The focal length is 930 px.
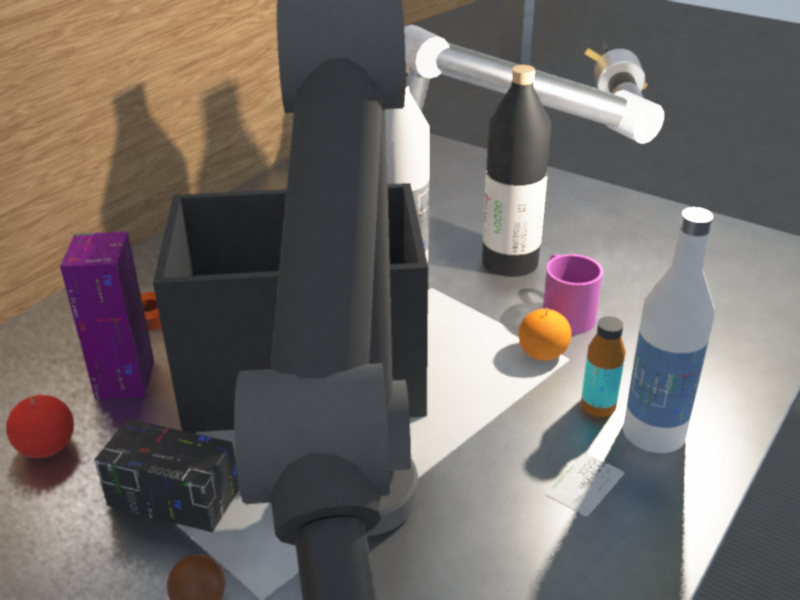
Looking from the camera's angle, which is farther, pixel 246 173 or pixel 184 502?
pixel 246 173

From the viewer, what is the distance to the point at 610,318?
110.0 centimetres

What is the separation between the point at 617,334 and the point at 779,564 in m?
1.216

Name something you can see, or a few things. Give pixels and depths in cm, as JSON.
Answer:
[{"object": "mug", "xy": [573, 296], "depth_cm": 124.8}, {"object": "box", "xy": [108, 314], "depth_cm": 110.8}]

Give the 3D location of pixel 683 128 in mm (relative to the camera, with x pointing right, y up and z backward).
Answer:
(1180, 714, -3852)

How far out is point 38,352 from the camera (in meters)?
1.264

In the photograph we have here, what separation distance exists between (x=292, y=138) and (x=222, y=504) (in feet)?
1.502

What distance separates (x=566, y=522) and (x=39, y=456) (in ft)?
1.991

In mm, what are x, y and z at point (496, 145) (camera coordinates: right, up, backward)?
(135, 217, -1297)

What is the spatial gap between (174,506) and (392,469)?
0.239 meters

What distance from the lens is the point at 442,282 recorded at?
4.574 ft

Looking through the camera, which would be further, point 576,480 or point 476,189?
point 476,189

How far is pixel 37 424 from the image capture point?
1057 millimetres

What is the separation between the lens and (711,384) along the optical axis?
119.5 cm

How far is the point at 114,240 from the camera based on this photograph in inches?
43.75

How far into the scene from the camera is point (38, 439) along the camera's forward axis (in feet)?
3.470

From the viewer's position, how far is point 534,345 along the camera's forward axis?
47.27 inches

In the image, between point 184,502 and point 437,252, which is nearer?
point 184,502
